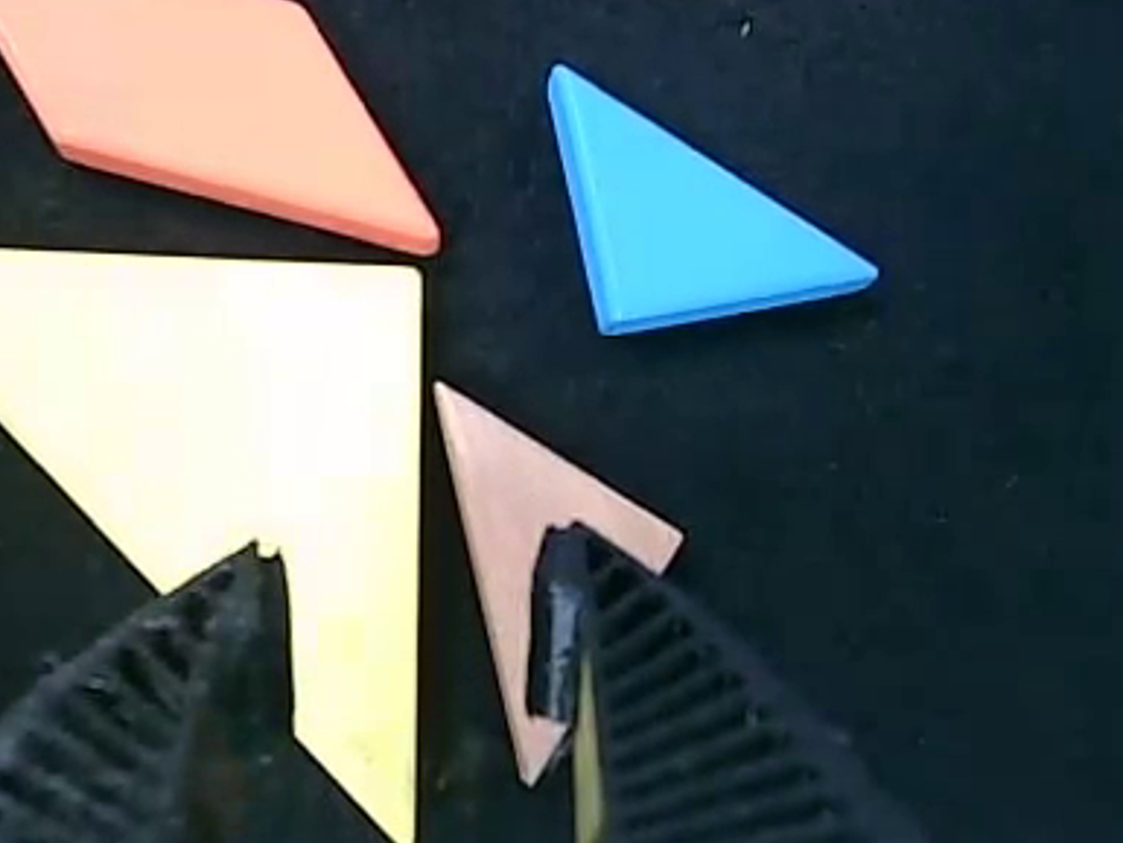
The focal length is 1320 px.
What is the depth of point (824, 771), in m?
0.098
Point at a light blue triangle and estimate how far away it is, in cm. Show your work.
Pixel: (692, 223)
Endpoints: (612, 333), (719, 166)
Apparent size = √((719 - 612)² + (333 - 166)²) = 198 px
Physical size ≈ 2.5 cm
Depth = focal length × physical size / apparent size = 1320 × 2.5 / 198 = 16.7 cm
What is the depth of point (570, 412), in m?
0.168
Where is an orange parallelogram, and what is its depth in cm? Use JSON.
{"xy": [176, 77], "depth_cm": 16.5}
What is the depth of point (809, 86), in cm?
17.6
